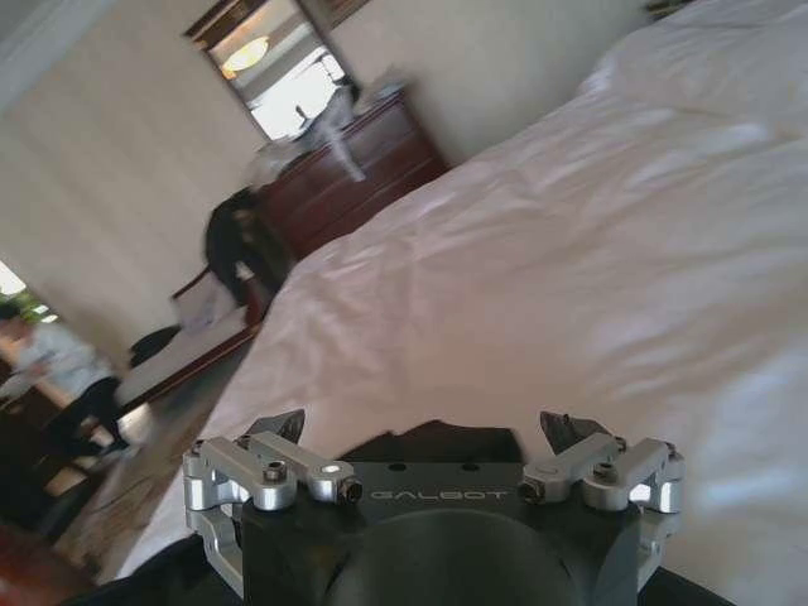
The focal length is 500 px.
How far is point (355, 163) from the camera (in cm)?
295.9
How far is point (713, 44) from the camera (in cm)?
81.7
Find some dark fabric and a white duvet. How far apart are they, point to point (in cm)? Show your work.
Dark fabric: at (153, 344), depth ≈ 386.4 cm
White duvet: at (604, 270), depth ≈ 56.3 cm
Offset across the image ≈ 218.0 cm
Depth offset = 386.4 − 56.3 = 330.1 cm
Distance = √(offset across the image² + depth offset²) = √(218.0² + 330.1²) = 395.6 cm
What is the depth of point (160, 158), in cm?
347.1
